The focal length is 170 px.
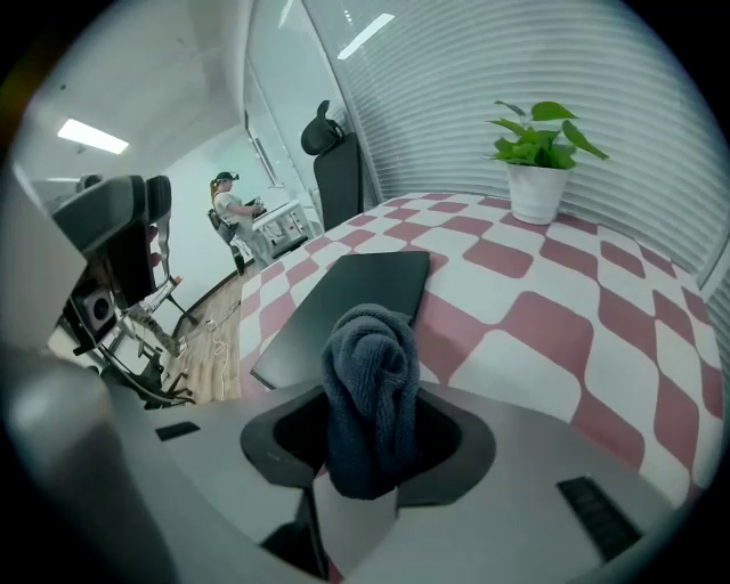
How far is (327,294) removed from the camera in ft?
0.72

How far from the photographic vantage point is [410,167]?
51.9 cm

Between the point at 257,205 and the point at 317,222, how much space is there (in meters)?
1.18

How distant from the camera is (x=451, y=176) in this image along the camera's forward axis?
0.42 metres

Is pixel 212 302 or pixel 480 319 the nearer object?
pixel 480 319

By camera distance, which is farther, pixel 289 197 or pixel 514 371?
pixel 289 197

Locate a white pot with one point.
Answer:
(536, 196)

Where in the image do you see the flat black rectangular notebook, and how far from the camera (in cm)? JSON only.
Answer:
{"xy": [342, 298], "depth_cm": 20.6}

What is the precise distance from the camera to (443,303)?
6.55 inches

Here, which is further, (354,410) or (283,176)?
(283,176)

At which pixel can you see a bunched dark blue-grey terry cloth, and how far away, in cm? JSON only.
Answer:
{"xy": [368, 366], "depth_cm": 7.7}

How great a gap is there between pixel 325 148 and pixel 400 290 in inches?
31.41

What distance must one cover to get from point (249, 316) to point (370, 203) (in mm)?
744

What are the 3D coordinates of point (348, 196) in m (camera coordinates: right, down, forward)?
(-0.070, -0.384, 0.641)

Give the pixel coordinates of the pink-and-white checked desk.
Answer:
(548, 342)

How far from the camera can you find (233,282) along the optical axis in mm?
2975

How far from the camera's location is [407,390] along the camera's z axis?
0.257 feet

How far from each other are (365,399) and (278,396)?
0.04 m

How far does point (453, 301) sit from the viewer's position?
6.46 inches

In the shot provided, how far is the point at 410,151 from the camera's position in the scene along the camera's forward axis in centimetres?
47.3

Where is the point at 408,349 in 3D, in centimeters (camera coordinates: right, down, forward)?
(2.4, 3.3, 9.3)
